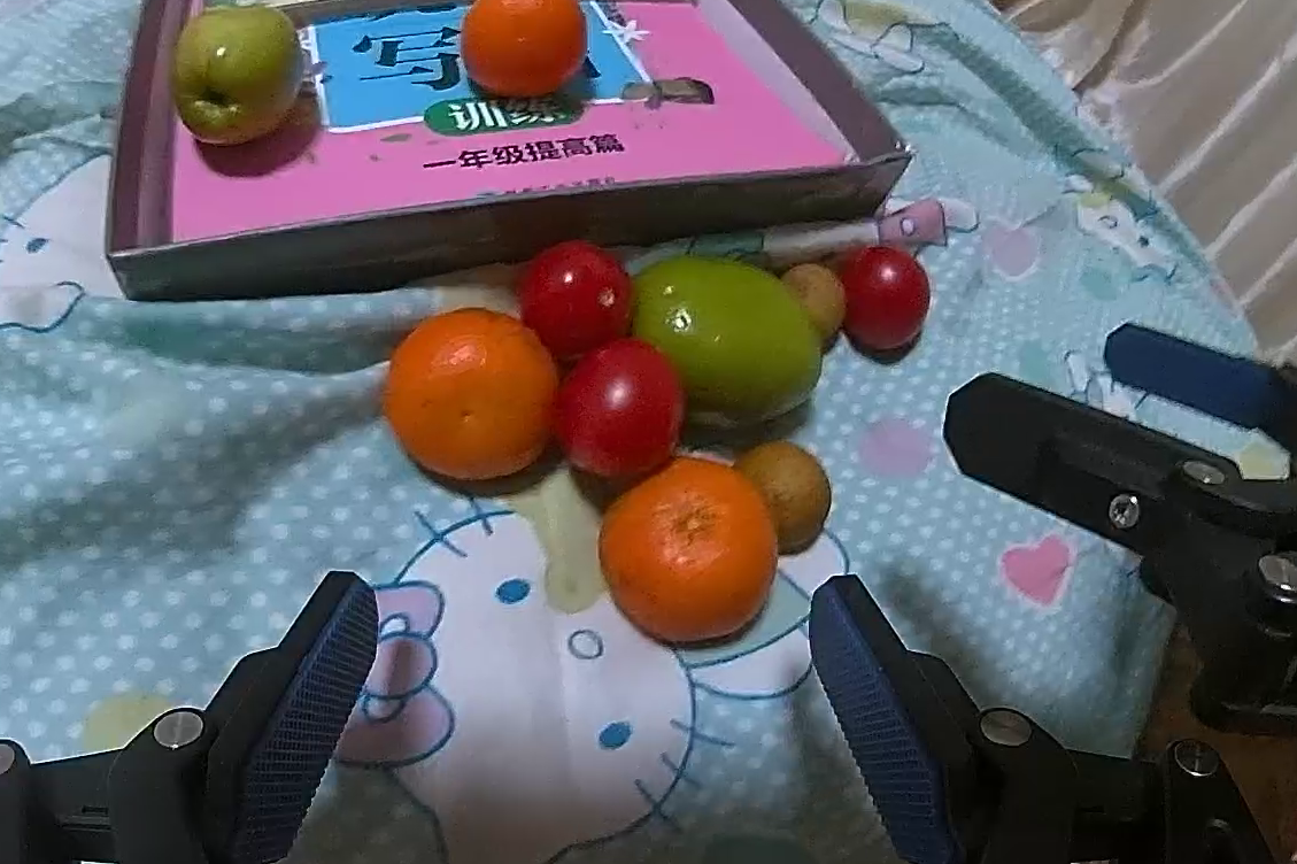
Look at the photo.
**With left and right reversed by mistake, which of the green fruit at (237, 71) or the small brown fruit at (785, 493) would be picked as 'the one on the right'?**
The green fruit

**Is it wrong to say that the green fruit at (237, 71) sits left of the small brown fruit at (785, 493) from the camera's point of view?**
No

